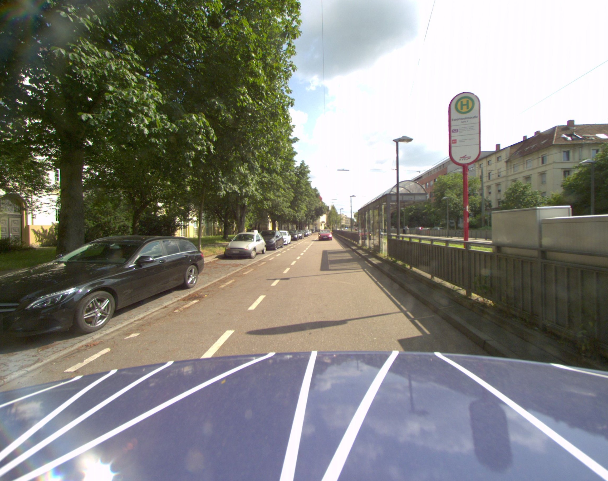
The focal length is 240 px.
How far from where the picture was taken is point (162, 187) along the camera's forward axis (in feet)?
57.3

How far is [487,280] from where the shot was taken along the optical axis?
132 inches

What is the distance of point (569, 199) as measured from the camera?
2257cm

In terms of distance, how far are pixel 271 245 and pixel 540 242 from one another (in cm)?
1614

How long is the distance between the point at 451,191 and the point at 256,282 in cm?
4465

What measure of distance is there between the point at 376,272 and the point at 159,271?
21.8ft

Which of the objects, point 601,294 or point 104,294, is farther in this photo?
point 104,294

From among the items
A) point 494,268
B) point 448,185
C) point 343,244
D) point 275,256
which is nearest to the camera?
point 494,268

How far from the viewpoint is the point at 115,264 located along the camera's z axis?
19.2 feet

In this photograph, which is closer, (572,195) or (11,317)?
(11,317)

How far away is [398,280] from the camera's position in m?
6.73

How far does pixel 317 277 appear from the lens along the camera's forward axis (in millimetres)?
8365

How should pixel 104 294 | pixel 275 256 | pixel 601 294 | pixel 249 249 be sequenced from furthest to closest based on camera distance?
pixel 275 256
pixel 249 249
pixel 104 294
pixel 601 294

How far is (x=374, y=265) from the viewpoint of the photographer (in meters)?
9.66

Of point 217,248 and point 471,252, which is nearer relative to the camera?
point 471,252

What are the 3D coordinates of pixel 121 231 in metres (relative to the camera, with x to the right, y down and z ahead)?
(-18.65, -1.02, 25.45)

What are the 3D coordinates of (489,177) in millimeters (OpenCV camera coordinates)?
(44567, -15041, 54909)

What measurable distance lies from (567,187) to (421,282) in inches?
1148

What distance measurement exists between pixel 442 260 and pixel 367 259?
6.47m

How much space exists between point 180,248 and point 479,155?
734 cm

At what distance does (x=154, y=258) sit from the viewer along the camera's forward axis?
580cm

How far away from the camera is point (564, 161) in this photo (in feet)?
126

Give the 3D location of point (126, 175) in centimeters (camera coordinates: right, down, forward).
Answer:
(-946, -349, 1313)
